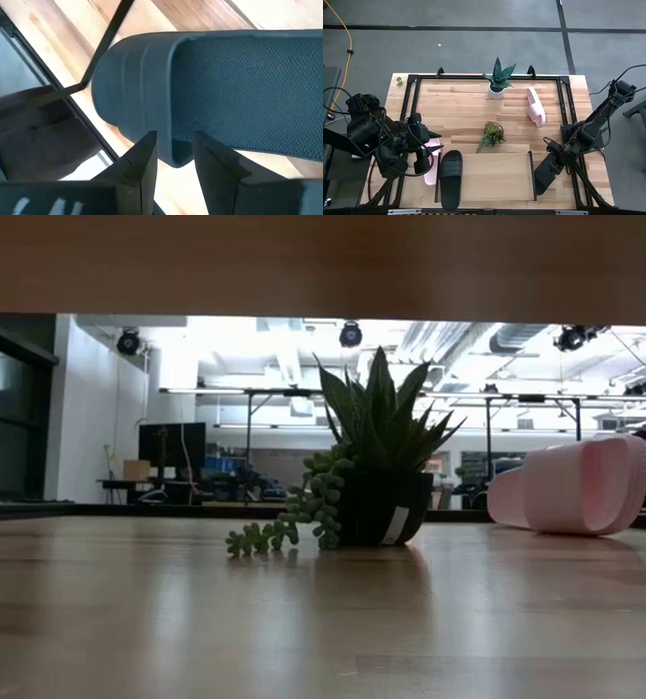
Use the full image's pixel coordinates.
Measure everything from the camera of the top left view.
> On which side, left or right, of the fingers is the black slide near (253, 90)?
Right for the black slide near (253, 90).
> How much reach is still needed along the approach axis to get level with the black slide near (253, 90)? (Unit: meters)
0.039 meters.
